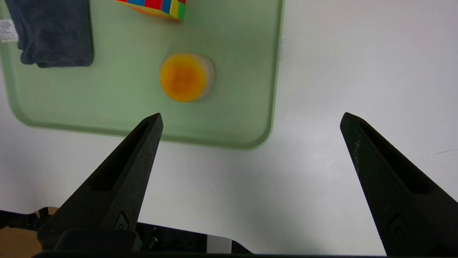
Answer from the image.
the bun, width ~6.3 centimeters
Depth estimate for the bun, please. ~25.1 centimeters
